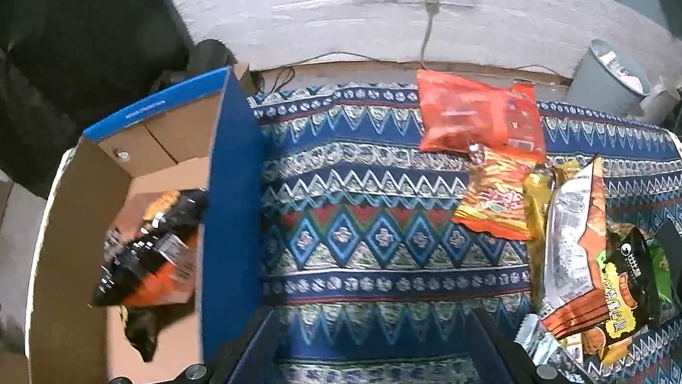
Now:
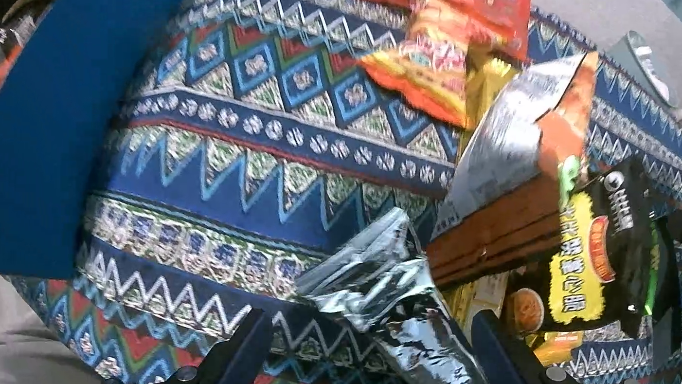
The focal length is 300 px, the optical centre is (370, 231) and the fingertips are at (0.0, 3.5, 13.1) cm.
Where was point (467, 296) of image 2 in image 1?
[563, 344]
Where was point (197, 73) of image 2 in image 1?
[344, 255]
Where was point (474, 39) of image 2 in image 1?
[522, 177]
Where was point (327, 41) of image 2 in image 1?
[421, 200]
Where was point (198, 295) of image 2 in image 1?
out of view
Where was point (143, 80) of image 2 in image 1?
[277, 259]
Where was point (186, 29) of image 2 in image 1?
[295, 207]
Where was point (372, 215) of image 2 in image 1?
[494, 316]
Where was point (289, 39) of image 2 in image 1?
[396, 207]
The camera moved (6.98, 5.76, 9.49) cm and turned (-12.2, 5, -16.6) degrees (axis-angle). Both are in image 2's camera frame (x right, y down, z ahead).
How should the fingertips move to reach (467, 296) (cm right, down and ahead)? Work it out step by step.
Match in image 1: (563, 344)
Lens distortion: too large to triangulate
Estimated depth ≈ 13.9 cm
Right of the camera ≈ 4.8 cm
Down from the camera ≈ 3.2 cm
Offset = (right, down, depth) − fingertips = (4.8, 3.2, 13.9) − (0.0, 3.5, 13.1) = (4.8, -0.3, 0.8) cm
Between the fingers? maybe
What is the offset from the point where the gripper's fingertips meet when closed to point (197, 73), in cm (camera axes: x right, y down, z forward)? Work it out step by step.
Match in image 1: (344, 255)
Lens distortion: too large to triangulate
Estimated depth ≈ 14.8 cm
Right of the camera ≈ -11.1 cm
Down from the camera ≈ -10.1 cm
Offset = (right, down, depth) − fingertips = (-11.1, -10.1, 14.8) − (0.0, 3.5, 13.1) = (-11.1, -13.6, 1.7) cm
Between the fingers? no
